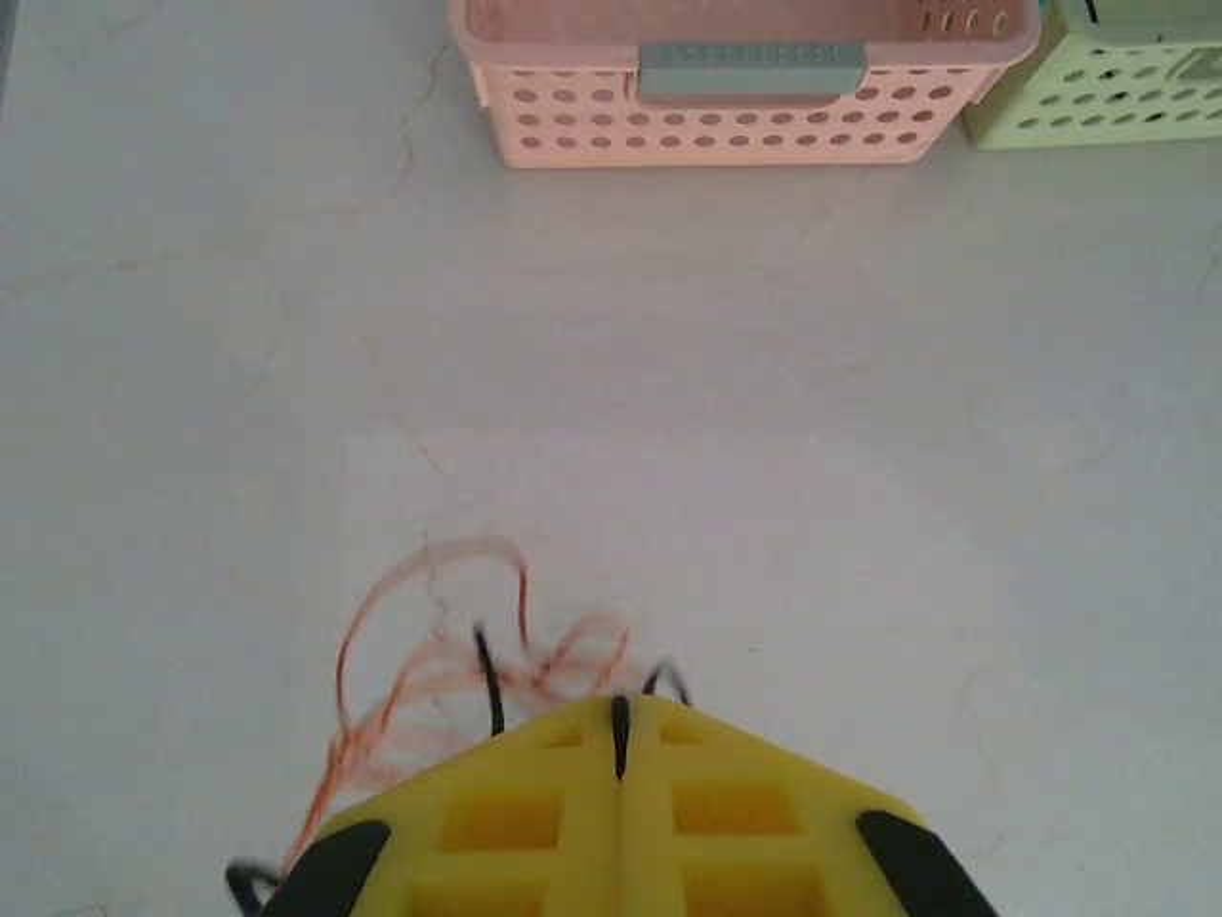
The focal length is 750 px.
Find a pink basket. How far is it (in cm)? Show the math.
Position in the image: (587, 85)
Edges: (476, 84), (991, 84)
Span in the image = 991 - 476 = 515 px
Real span ~ 19.4 cm
Depth = focal length * real span / span in the image = 750 * 19.4 / 515 = 28.3 cm
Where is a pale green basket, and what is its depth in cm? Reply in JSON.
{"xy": [1121, 71], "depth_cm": 29.3}
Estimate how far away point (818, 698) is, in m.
0.292
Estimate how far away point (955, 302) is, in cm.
33.3
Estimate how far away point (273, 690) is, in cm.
28.5
